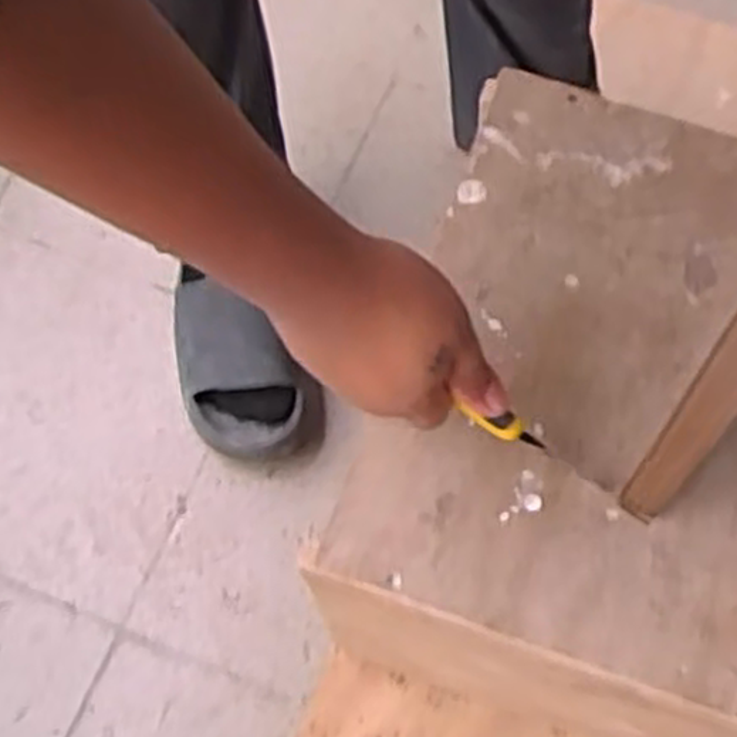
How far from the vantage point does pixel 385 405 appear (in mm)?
527

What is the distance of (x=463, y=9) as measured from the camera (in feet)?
2.848

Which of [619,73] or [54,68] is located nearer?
[54,68]

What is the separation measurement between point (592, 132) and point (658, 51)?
470 millimetres

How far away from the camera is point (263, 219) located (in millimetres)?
444

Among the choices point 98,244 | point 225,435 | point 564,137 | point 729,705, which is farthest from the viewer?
point 98,244

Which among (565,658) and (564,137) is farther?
(564,137)

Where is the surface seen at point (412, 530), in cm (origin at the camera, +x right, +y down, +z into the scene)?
(2.5, 9.1, 58.1)

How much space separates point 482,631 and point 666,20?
761 mm

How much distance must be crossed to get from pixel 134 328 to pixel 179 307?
0.188ft

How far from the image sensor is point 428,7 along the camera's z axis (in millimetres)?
1118

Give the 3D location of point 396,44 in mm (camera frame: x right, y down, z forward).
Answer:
(30, -322, 1101)

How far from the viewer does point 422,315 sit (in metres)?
0.494

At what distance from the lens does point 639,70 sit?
107.5 cm

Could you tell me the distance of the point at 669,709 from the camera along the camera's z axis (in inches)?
21.59

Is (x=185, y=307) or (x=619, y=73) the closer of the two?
(x=185, y=307)

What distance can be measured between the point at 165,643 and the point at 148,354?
259 mm

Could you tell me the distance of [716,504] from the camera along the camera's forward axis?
0.572 metres

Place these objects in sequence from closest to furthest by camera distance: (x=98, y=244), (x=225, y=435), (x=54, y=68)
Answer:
1. (x=54, y=68)
2. (x=225, y=435)
3. (x=98, y=244)

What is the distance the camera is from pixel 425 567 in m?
0.572

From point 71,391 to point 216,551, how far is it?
0.197 m

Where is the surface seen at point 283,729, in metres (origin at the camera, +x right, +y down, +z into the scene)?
(-0.069, 0.294, 0.838)

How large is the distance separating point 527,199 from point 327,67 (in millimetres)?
486
